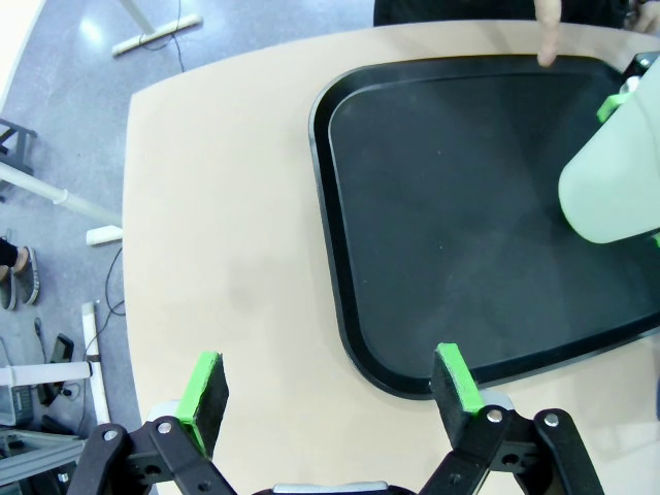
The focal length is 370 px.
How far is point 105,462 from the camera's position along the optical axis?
0.078m

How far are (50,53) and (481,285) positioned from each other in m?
2.649

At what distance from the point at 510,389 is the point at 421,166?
18.6cm

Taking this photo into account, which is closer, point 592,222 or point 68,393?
point 592,222

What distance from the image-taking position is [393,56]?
1.006ft

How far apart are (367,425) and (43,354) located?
1.670 m

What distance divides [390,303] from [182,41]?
169.3cm

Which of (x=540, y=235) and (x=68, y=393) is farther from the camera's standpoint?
(x=68, y=393)

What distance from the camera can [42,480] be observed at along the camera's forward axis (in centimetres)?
96.2

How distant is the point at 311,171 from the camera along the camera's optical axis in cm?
29.5

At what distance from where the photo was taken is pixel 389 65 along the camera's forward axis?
0.289m

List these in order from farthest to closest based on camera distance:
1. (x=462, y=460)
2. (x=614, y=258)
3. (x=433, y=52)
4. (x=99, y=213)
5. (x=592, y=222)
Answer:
(x=99, y=213)
(x=433, y=52)
(x=614, y=258)
(x=592, y=222)
(x=462, y=460)

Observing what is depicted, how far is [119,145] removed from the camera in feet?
4.503

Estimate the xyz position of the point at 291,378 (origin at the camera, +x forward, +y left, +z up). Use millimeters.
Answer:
(268, 28, -93)

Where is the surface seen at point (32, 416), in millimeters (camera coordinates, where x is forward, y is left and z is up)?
(1218, 1381, -752)

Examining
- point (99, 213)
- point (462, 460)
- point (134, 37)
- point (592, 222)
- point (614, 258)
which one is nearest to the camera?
point (462, 460)

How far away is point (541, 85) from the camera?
0.282 m

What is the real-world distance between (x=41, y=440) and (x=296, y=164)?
1.586 metres

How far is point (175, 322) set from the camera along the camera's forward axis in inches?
11.25

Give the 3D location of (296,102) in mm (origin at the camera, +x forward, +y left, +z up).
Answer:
(308, 28, 133)

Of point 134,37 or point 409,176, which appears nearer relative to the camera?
point 409,176

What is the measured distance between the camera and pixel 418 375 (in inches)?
9.99

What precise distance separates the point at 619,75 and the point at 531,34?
0.341 ft
